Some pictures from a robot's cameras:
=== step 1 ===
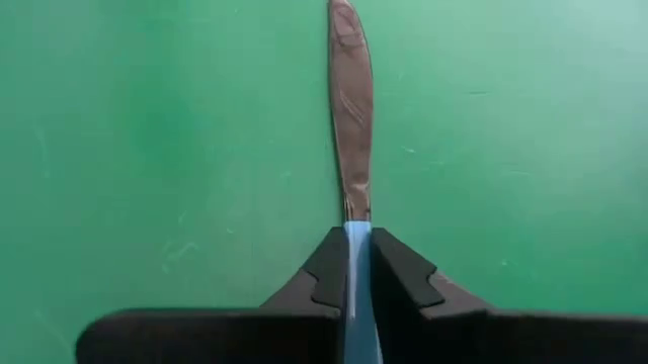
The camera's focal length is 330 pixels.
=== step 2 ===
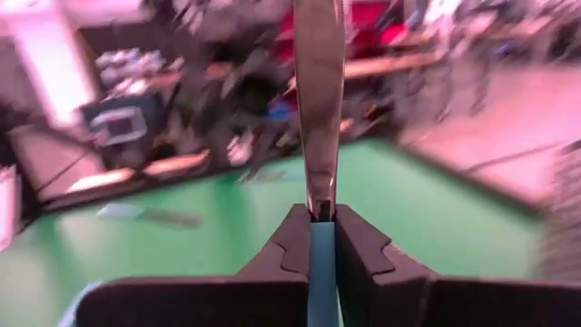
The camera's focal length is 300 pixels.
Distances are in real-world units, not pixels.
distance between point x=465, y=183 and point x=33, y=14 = 4.738 m
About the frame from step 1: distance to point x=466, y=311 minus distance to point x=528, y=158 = -0.068 m
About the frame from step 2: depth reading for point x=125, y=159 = 0.589 m
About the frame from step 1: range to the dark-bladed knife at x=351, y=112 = 0.117 m
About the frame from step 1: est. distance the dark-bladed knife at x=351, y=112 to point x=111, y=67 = 0.087 m
